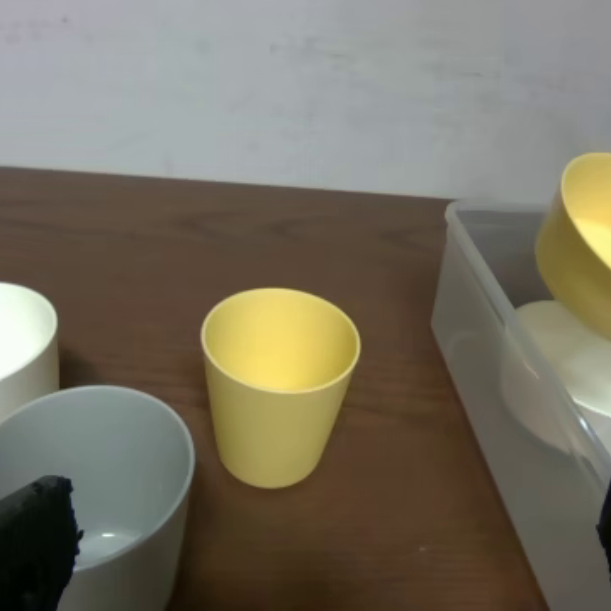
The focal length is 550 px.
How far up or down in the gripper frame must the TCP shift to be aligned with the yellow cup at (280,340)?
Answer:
Down: 77 mm
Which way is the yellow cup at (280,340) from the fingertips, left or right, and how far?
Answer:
Left: 26 mm
